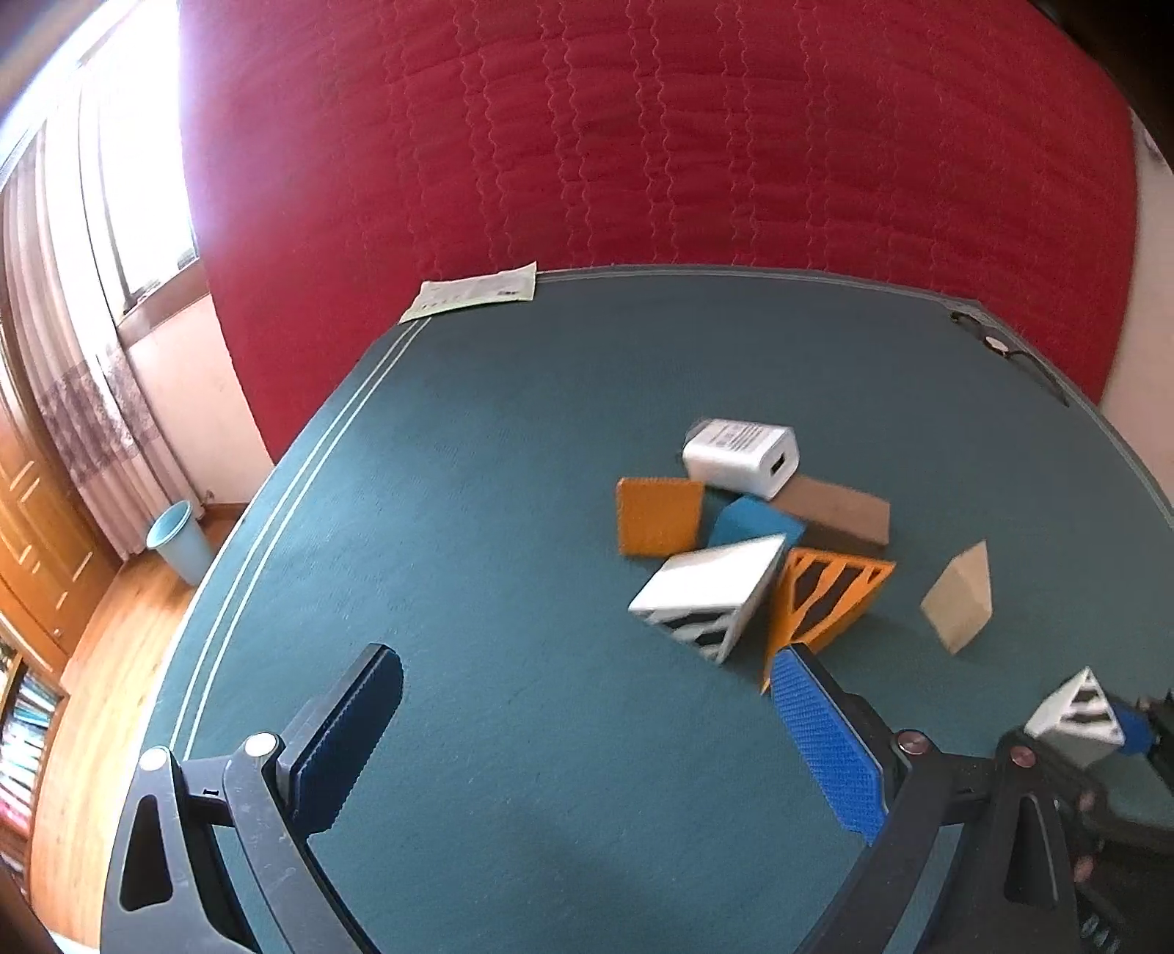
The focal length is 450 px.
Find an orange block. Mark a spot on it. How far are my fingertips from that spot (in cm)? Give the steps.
Where the fingertips would meet: at (588, 633), depth ≈ 13.1 cm
Orange block: at (658, 511), depth ≈ 16.4 cm
Ahead = object depth - fingertip depth = 16.4 - 13.1 = 3.3 cm
Right of the fingertips ≈ 2.5 cm
Down from the fingertips ≈ -3.6 cm
Total distance = sqrt(ahead^2 + right^2 + down^2) = sqrt(3.3^2 + 2.5^2 + (-3.6)^2) = 5.5 cm
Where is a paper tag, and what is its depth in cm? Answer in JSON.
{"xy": [507, 286], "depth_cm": 43.8}
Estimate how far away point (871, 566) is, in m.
0.13
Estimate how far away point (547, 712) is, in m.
0.14
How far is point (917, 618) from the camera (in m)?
0.14
